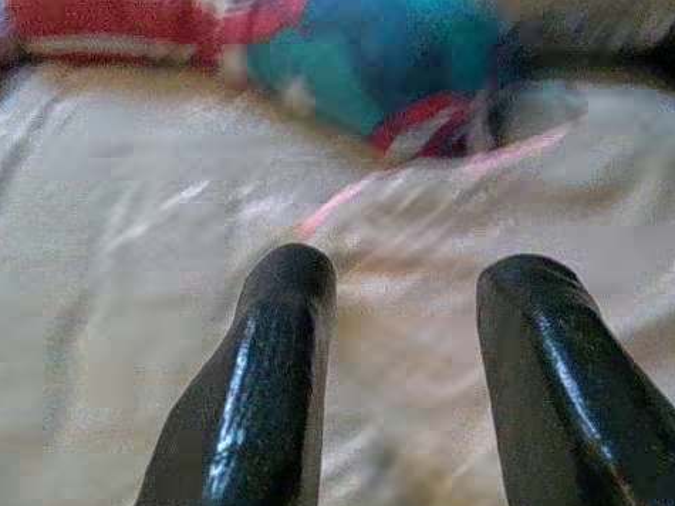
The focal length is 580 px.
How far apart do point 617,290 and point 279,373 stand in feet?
1.222

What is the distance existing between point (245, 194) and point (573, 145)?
35.4 cm

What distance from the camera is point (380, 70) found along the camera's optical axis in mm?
605

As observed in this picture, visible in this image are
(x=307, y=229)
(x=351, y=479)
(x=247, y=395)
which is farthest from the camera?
(x=307, y=229)

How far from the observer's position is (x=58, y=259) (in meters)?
0.593

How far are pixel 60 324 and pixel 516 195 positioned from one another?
0.419 m

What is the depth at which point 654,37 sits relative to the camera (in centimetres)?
78.1

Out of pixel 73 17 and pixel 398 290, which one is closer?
pixel 398 290

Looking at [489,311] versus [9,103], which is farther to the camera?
[9,103]

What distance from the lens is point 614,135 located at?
499 millimetres

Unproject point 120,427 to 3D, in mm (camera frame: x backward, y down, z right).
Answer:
(-448, 134, -167)

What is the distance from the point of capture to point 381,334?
0.411m

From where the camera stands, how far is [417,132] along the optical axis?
636mm

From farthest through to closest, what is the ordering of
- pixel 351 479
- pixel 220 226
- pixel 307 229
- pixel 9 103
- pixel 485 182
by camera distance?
1. pixel 9 103
2. pixel 220 226
3. pixel 307 229
4. pixel 485 182
5. pixel 351 479

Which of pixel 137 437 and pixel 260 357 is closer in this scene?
pixel 260 357

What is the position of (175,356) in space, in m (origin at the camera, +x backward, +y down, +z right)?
(-0.497, 0.088, -0.138)

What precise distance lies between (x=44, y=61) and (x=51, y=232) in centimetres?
46.2

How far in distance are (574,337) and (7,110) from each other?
0.935 metres

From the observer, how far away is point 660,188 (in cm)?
44.7

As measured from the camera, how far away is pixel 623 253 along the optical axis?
0.408 meters

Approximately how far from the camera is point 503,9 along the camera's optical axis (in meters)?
0.748

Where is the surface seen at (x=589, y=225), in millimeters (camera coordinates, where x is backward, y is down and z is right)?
(-435, -21, 196)

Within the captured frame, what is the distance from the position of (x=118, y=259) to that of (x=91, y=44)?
481mm
